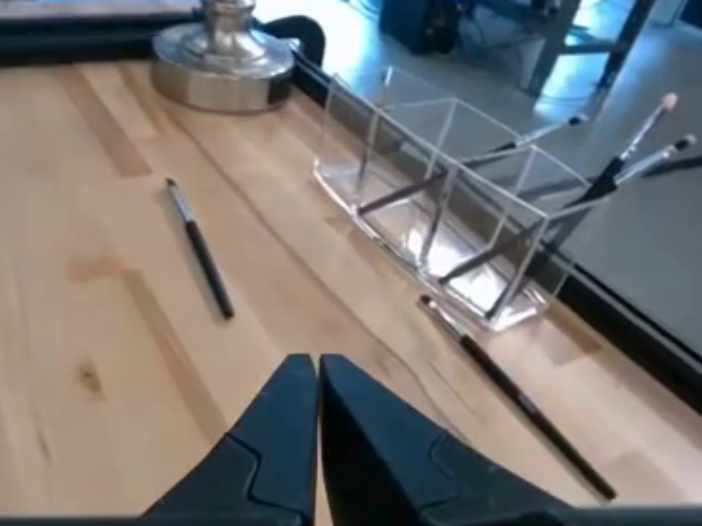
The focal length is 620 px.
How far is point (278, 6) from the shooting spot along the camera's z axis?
358.5cm

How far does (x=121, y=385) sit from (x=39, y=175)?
0.631 ft

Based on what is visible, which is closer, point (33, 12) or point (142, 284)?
point (142, 284)

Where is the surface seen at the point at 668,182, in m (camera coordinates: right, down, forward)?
(1.259, -0.320, 2.690)

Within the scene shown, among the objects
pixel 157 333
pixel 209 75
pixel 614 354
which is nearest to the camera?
pixel 157 333

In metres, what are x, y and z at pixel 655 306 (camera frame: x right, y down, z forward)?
(0.882, 0.131, 1.954)

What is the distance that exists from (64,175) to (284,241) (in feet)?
0.51

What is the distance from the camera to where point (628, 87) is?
11.906ft

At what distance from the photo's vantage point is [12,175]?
1.256 feet

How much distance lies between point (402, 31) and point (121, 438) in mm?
3522

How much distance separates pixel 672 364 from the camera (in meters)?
0.35

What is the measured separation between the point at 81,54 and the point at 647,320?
495 mm

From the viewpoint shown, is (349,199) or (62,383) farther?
(349,199)

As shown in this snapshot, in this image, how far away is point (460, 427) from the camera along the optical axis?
30.0 cm

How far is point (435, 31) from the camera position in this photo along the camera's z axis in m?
3.44

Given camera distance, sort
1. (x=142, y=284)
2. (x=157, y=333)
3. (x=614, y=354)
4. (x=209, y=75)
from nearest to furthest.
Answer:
(x=157, y=333)
(x=142, y=284)
(x=614, y=354)
(x=209, y=75)

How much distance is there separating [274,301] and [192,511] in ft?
0.94

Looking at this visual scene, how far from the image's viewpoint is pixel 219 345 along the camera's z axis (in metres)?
0.31

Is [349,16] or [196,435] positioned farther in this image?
[349,16]

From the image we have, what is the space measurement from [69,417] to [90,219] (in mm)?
150

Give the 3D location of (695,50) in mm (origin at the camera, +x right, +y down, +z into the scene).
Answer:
(2243, -1397, 4453)

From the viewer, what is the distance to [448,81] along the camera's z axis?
319.1 cm

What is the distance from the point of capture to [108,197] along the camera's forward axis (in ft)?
1.26
